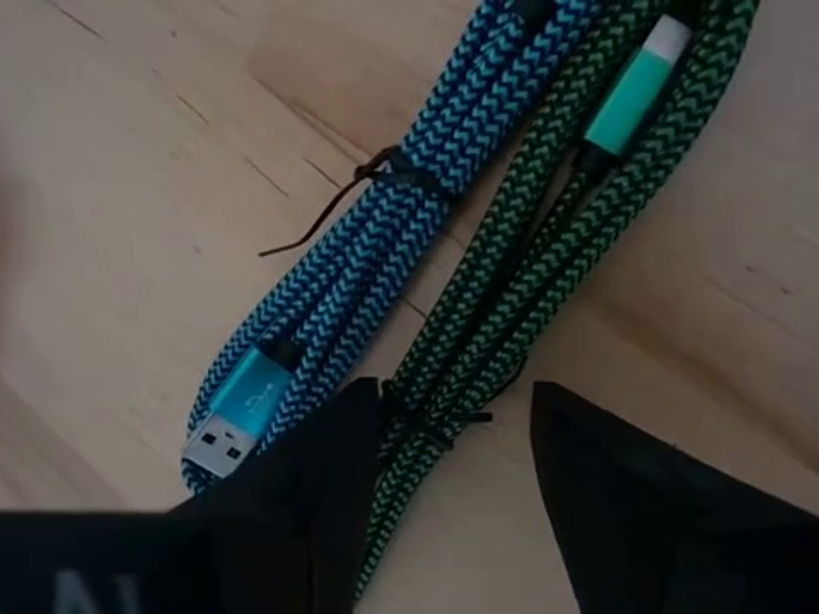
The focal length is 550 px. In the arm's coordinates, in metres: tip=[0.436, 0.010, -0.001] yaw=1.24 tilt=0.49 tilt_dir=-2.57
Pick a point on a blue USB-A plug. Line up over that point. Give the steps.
Blue USB-A plug: at (246, 399)
Where the gripper would land: (466, 407)
Offset right in the image: about -0.048 m
Offset up in the image: about -0.001 m
Image right, in the arm's axes = (cos(yaw), sin(yaw)) = (cos(1.24), sin(1.24)) = (0.325, 0.946)
Image up, in the arm's axes = (-sin(yaw), cos(yaw)) = (-0.946, 0.325)
Move = offset right * image right + offset up * image up = -0.048 * (0.325, 0.946) + (-0.001) * (-0.946, 0.325) = (-0.015, -0.046) m
Target = tip + move = (0.436, 0.010) + (-0.015, -0.046) = (0.421, -0.036) m
Length of the move = sqrt((-0.015)^2 + (-0.046)^2) = 0.048 m
Lined up to begin with (within 0.02 m)? 0.048 >= 0.02, so no
